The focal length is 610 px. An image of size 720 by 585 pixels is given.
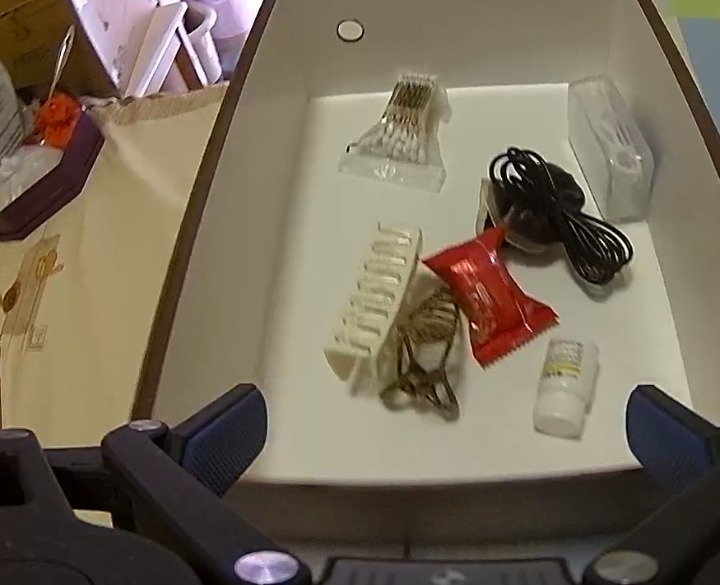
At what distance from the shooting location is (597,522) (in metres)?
0.243

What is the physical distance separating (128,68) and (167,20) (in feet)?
0.693

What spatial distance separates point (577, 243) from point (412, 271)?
0.098 metres

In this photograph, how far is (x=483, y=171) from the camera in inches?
16.14

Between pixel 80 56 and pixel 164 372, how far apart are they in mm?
1002

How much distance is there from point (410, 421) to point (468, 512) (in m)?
0.105

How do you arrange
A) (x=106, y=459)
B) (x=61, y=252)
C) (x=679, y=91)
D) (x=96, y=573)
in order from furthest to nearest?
(x=61, y=252) → (x=679, y=91) → (x=106, y=459) → (x=96, y=573)

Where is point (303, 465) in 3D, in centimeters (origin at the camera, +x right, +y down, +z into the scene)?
(-3.2, 9.3, 32.1)

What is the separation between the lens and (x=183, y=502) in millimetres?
77

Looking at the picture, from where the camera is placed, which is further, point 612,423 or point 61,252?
point 61,252

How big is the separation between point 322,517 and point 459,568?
186 mm

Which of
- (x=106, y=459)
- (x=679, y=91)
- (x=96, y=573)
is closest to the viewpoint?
(x=96, y=573)

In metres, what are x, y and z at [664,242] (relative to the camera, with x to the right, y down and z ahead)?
(0.178, -0.028, 0.329)

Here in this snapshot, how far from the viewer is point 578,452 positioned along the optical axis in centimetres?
29.7

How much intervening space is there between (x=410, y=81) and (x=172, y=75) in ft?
3.739

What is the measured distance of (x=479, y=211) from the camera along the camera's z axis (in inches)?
15.44

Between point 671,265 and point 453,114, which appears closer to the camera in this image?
point 671,265

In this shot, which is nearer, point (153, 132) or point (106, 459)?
point (106, 459)

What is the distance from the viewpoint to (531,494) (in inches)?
7.72

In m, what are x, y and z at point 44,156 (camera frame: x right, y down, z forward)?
(-0.520, -0.205, 0.885)

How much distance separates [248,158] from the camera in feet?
1.138

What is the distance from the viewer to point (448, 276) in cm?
33.9

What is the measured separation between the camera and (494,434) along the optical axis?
1.021 ft
